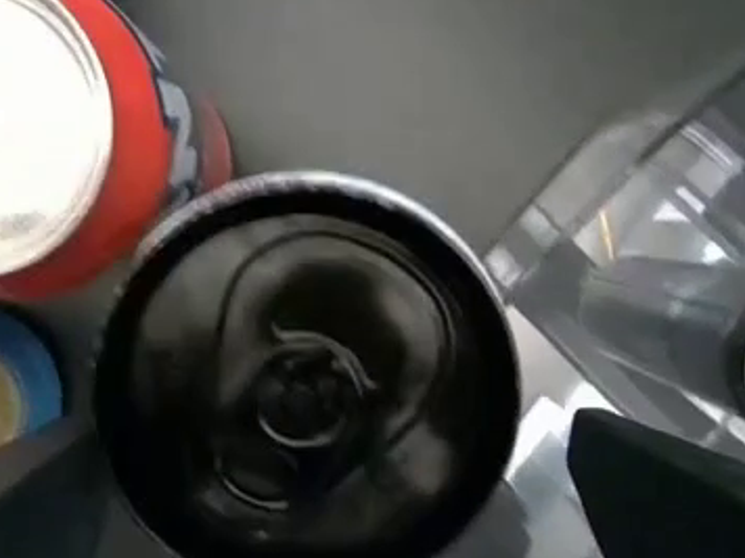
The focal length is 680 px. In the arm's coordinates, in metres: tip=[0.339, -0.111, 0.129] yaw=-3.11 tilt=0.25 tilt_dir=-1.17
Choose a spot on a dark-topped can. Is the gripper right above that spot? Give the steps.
Dark-topped can: at (308, 383)
Where the gripper would land: (344, 423)
Error right in the picture ≈ -0.006 m
Error up in the picture ≈ 0.006 m
Picture right, in the arm's axes = (cos(yaw), sin(yaw)) = (cos(-3.11), sin(-3.11)) = (-1.000, -0.032)
Picture up, in the arm's axes = (-sin(yaw), cos(yaw)) = (0.032, -1.000)
Move = error right × picture right + error up × picture up = -0.006 × (-1.000, -0.032) + 0.006 × (0.032, -1.000) = (0.006, -0.006) m
New position = tip + move = (0.339, -0.111) + (0.006, -0.006) = (0.345, -0.117) m
Length of the move = √(0.006² + (-0.006)²) = 0.008 m
Lined up (within 0.02 m)? 0.008 < 0.02, so yes
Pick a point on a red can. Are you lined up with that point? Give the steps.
Red can: at (9, 128)
Where the gripper would land: (344, 423)
Error right in the picture ≈ -0.058 m
Error up in the picture ≈ 0.048 m
Picture right, in the arm's axes = (cos(yaw), sin(yaw)) = (cos(-3.11), sin(-3.11)) = (-1.000, -0.032)
Picture up, in the arm's axes = (-sin(yaw), cos(yaw)) = (0.032, -1.000)
Move = error right × picture right + error up × picture up = -0.058 × (-1.000, -0.032) + 0.048 × (0.032, -1.000) = (0.060, -0.046) m
New position = tip + move = (0.339, -0.111) + (0.060, -0.046) = (0.399, -0.157) m
Length of the move = √(0.060² + (-0.046)²) = 0.076 m
Lined up (within 0.02 m)? 0.076 ≥ 0.02, so no
